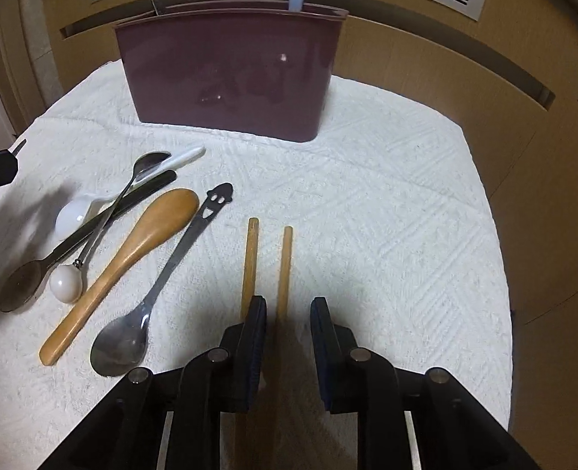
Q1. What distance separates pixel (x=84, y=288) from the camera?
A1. 4.7 inches.

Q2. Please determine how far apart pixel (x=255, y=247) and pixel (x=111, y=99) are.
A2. 11.2 inches.

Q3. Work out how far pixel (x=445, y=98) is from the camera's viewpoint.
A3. 10.4 inches.

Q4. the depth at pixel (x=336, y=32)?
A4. 5.2 inches.

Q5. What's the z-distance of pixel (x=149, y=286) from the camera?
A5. 5.0 inches.

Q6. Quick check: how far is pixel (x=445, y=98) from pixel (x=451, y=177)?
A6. 6.0 inches.

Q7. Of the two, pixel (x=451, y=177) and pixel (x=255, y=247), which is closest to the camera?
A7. Pixel (x=255, y=247).

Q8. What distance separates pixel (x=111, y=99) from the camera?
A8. 9.5 inches.

